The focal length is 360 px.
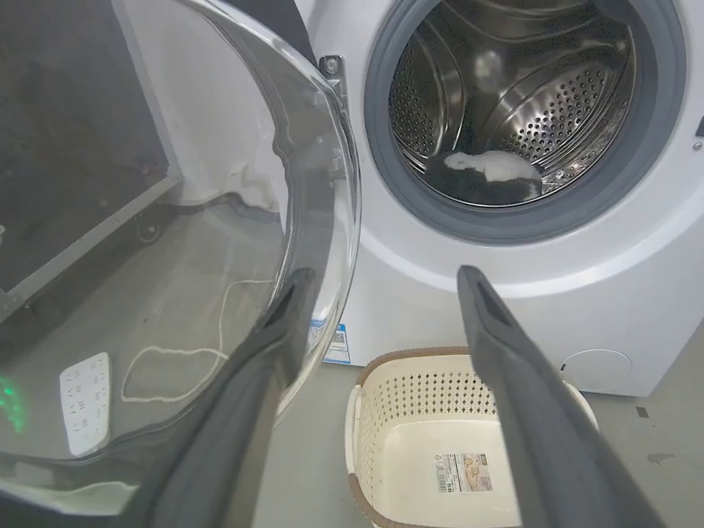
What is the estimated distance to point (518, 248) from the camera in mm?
470

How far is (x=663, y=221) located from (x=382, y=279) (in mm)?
374

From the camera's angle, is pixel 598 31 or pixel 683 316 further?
pixel 683 316

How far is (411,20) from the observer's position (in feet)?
1.129

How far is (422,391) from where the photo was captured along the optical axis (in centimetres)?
58.2

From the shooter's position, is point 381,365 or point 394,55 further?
point 381,365

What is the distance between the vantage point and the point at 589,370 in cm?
54.8

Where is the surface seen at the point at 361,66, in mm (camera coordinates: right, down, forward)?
(10, -219, 390)

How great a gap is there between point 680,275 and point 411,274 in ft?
1.157

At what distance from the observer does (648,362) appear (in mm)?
509

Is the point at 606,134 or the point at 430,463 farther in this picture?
the point at 430,463

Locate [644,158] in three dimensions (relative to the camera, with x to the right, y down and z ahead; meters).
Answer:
(0.329, -0.119, 0.360)

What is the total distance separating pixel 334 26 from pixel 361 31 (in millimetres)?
30

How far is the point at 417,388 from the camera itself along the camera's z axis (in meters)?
0.577

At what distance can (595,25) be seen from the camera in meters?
0.323

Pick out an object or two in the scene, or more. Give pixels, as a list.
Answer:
- door (145,221)

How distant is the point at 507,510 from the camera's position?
48.2 cm

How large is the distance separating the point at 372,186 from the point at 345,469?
0.438 m
